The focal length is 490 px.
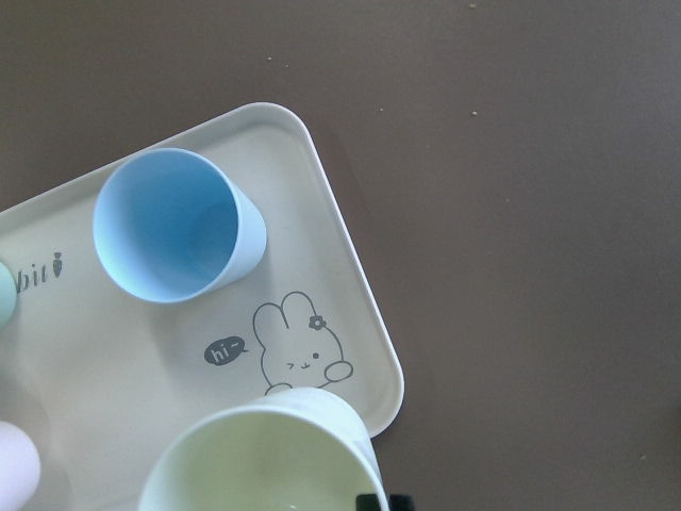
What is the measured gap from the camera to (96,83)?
1.117 feet

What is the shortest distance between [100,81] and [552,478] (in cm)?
38.9

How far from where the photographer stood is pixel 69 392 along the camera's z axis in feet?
1.088

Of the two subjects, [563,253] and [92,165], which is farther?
[92,165]

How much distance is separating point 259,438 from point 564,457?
186 millimetres

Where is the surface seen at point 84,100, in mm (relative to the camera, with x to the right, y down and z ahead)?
(-178, -106, 341)

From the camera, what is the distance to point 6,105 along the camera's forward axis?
34.8 centimetres

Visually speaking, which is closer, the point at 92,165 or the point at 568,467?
the point at 568,467

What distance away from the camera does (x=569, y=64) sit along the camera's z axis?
0.301 m

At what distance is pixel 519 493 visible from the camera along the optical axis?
29.4cm

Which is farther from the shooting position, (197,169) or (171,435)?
(171,435)

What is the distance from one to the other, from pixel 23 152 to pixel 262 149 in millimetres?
173

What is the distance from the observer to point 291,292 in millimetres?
315

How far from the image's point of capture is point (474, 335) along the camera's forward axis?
0.301 m

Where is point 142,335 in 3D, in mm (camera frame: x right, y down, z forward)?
(-133, 54, 327)

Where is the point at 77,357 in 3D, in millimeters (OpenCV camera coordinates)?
(-179, 70, 332)

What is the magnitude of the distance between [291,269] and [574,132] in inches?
7.64

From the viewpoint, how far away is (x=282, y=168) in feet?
1.048

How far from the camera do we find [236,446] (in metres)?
0.219

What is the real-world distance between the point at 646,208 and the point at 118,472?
37.2 cm

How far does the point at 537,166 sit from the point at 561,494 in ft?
0.645

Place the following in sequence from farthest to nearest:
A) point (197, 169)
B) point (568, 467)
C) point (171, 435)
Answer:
point (171, 435) → point (568, 467) → point (197, 169)

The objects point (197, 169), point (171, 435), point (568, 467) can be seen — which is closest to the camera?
point (197, 169)
